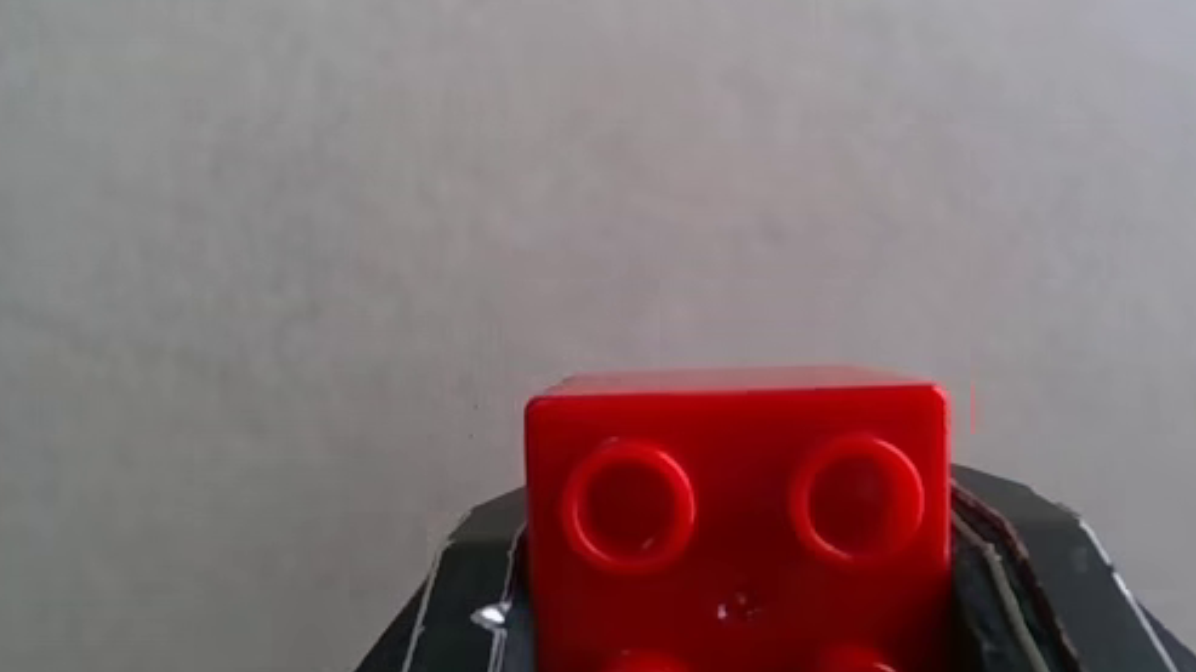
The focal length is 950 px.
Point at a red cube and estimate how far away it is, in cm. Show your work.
Location: (743, 527)
Edge pixels: (532, 589), (949, 579)
Apparent size = sqrt((949 - 532)^2 + (589 - 579)^2) = 417 px
Actual size: about 3.1 cm
Depth = focal length * actual size / apparent size = 950 * 3.1 / 417 = 7.1 cm
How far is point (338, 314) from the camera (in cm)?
12.3
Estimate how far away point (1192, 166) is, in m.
0.135
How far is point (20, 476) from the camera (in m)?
0.118
